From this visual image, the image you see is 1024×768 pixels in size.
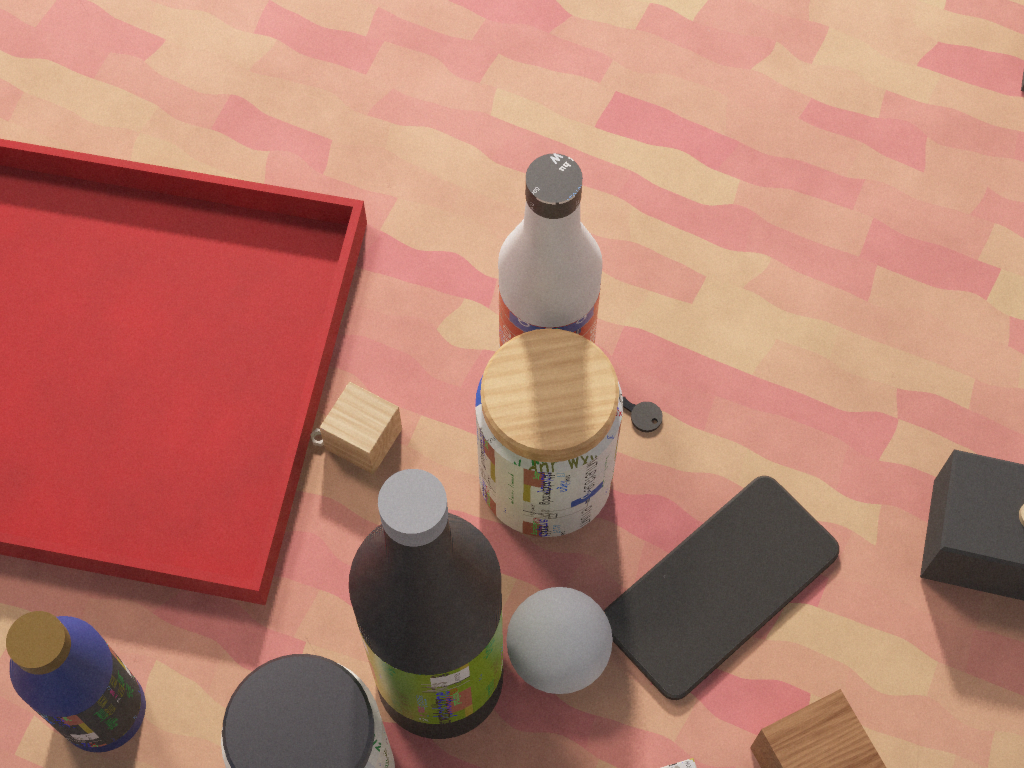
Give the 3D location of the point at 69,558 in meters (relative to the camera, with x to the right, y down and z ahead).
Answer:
(-0.267, 0.105, 1.004)

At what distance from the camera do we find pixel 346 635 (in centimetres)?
100.6

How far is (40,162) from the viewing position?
1124mm

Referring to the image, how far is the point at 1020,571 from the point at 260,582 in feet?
1.466

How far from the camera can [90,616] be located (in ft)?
3.318

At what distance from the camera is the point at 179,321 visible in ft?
3.577

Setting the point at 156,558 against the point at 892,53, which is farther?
the point at 892,53

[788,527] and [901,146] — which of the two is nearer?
[788,527]

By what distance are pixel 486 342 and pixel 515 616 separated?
20.3 cm

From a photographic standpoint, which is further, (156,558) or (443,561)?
(156,558)

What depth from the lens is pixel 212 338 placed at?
1085 millimetres

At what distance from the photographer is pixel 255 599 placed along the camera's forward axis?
1.006 metres

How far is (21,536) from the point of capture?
3.285 feet

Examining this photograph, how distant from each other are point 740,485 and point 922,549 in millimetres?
118

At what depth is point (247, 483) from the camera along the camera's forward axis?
3.424 ft

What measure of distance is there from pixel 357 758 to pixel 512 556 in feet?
0.712

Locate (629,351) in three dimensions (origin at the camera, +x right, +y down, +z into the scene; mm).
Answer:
(77, -21, 1085)
